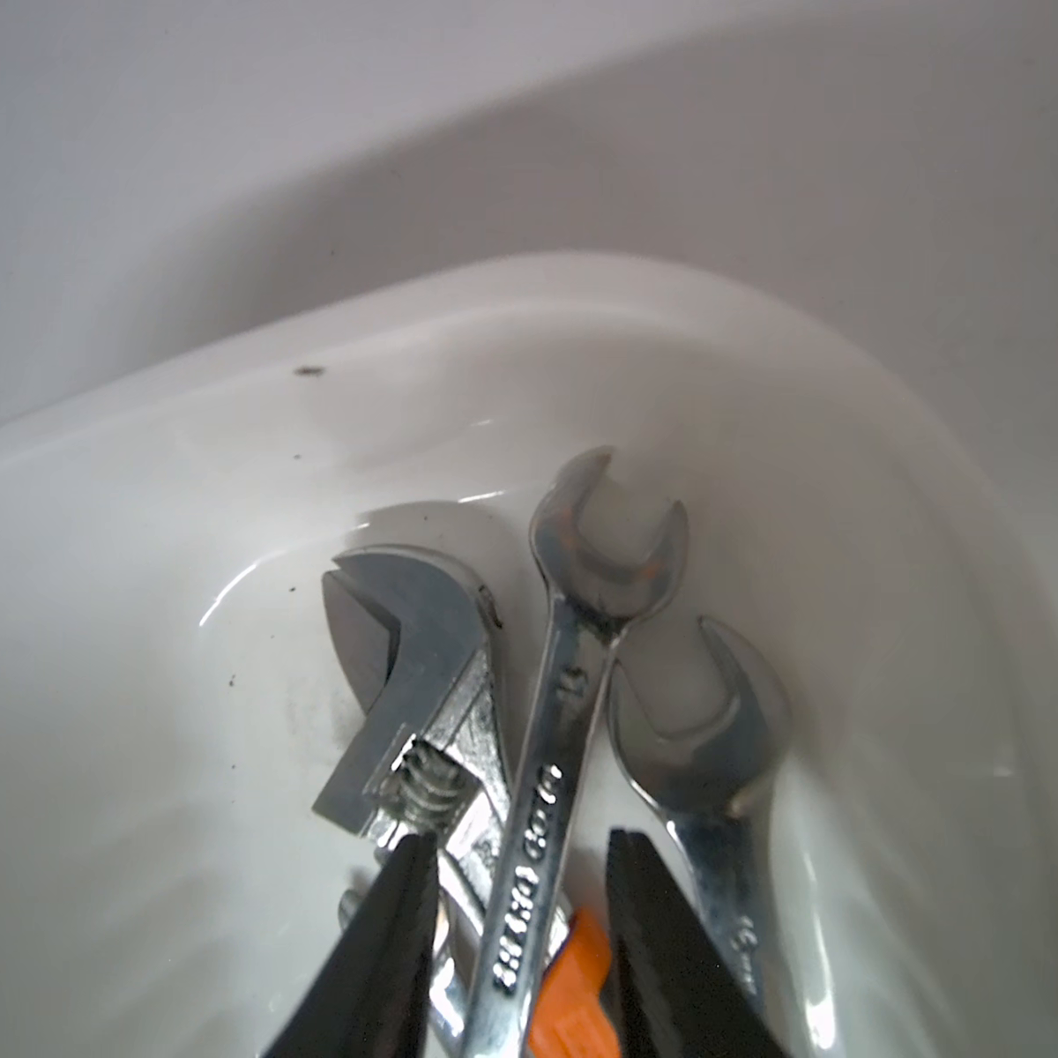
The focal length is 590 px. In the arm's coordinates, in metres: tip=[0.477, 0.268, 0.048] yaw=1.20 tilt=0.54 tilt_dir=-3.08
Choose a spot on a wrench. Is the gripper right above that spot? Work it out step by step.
Wrench: pixel (605, 597)
Going straight down, the gripper lands at: (533, 827)
Offset right in the image ≈ 0.012 m
Offset up in the image ≈ 0.039 m
Image right, in the arm's axes = (cos(yaw), sin(yaw)) = (cos(1.20), sin(1.20)) = (0.362, 0.932)
Image up, in the arm's axes = (-sin(yaw), cos(yaw)) = (-0.932, 0.362)
Move = offset right × image right + offset up × image up = 0.012 × (0.362, 0.932) + 0.039 × (-0.932, 0.362) = (-0.032, 0.025) m
New position = tip + move = (0.477, 0.268) + (-0.032, 0.025) = (0.445, 0.293) m
Length of the move = √((-0.032)² + 0.025²) = 0.041 m
Lined up (within 0.02 m)? 0.041 ≥ 0.02, so no
